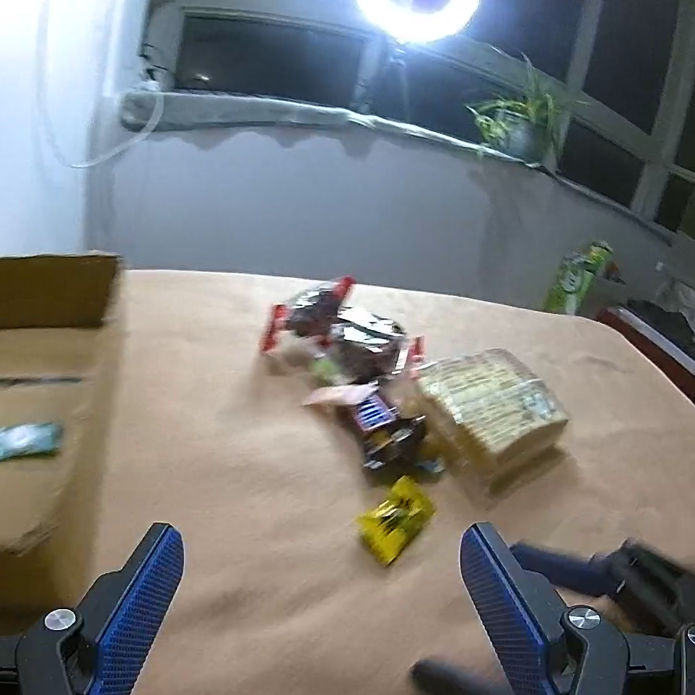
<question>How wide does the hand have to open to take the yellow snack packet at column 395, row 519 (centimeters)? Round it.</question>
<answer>3 centimeters wide.</answer>
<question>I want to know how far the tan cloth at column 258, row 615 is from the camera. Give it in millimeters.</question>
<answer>Around 181 millimeters.</answer>
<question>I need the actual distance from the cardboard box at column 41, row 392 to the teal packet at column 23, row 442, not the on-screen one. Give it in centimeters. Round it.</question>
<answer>Approximately 5 centimeters.</answer>
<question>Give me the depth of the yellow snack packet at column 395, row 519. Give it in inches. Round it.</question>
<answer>Close to 9 inches.</answer>
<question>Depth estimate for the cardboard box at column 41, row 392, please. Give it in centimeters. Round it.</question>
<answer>Close to 26 centimeters.</answer>
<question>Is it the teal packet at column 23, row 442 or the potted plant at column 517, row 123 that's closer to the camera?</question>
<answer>Pretty sure it's the teal packet.</answer>
